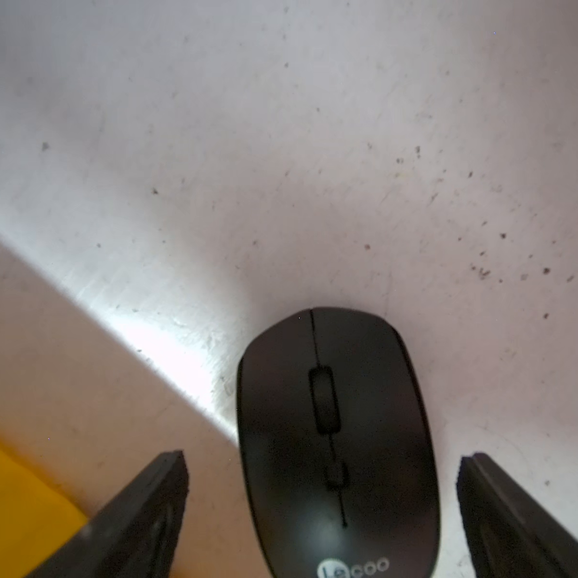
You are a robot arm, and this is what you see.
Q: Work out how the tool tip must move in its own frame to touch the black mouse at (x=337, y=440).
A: 0.001 m right, 0.011 m up and 0.001 m forward.
